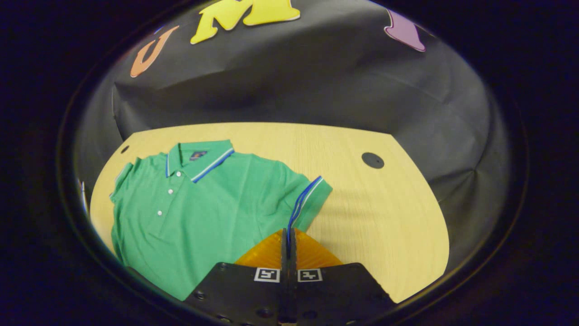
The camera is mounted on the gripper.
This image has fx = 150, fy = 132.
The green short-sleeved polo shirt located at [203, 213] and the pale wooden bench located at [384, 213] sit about 26.3 centimetres from each other.
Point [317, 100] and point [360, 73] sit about 15.0 centimetres from each other.
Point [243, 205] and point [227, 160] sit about 11.1 centimetres from each other.
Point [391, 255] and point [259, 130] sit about 39.3 centimetres from each other.
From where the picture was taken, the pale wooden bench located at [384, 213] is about 17.8 centimetres away.
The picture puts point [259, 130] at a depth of 35.1 centimetres.
